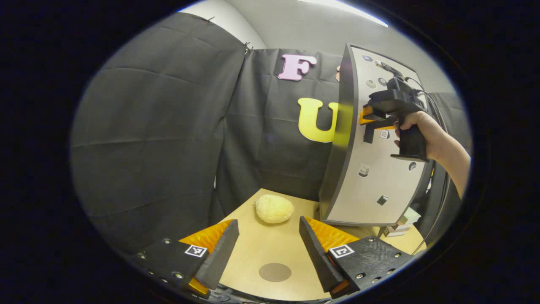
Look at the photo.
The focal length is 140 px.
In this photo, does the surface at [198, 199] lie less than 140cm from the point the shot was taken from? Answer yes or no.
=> yes
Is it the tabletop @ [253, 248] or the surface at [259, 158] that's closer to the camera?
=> Looks like the tabletop @ [253, 248].
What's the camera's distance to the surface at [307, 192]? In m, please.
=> 0.941m, roughly.
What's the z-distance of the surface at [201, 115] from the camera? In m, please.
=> 0.784m from the camera.
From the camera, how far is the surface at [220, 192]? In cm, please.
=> Roughly 112.7cm.
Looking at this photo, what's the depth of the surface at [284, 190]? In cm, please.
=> The camera is 98.7cm from the surface at [284, 190].
